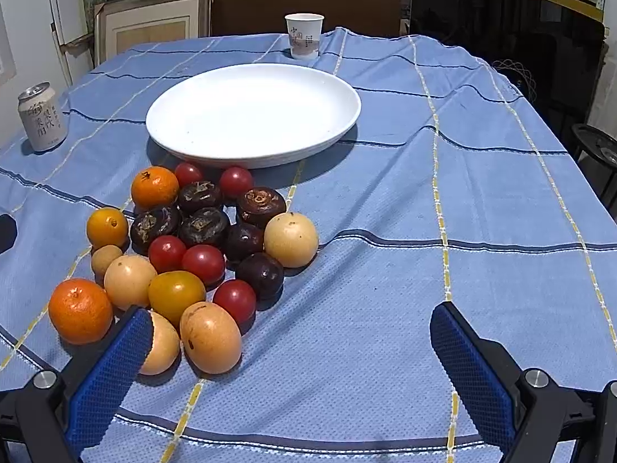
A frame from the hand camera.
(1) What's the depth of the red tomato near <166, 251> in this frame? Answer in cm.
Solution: Approximately 23.7cm.
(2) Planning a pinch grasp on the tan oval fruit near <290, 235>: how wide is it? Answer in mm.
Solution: Approximately 39mm.
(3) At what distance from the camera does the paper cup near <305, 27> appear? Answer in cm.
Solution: Approximately 56.9cm.
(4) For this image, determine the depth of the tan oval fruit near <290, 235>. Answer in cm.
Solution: Approximately 24.4cm.
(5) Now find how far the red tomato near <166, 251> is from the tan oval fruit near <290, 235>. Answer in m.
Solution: Approximately 0.091m.
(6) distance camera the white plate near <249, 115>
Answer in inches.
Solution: Approximately 16.8in.
